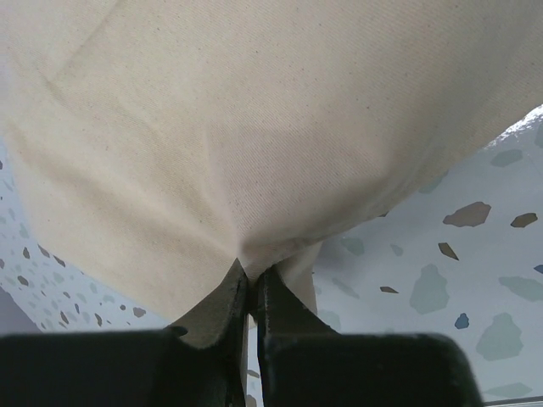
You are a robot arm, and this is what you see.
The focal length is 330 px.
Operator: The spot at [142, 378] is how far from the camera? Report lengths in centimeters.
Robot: 3.1 cm
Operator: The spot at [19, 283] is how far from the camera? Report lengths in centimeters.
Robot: 41.8 cm
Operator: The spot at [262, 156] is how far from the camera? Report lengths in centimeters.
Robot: 13.9 cm
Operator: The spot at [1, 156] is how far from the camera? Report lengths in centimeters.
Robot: 30.7 cm
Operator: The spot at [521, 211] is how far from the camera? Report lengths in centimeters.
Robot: 14.9 cm
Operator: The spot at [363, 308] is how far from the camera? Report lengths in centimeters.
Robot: 20.8 cm
